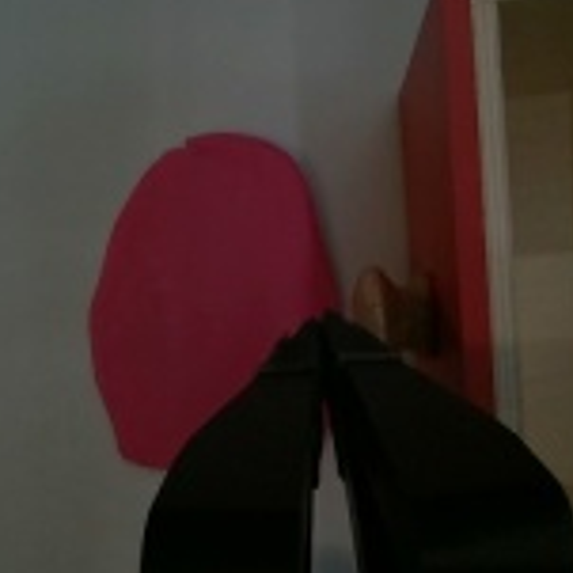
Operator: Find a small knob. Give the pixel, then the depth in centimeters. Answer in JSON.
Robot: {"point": [385, 297], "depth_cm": 16.4}
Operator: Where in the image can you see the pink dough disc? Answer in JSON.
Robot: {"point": [214, 297]}
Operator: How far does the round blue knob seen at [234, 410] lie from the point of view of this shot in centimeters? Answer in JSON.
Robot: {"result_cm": null}
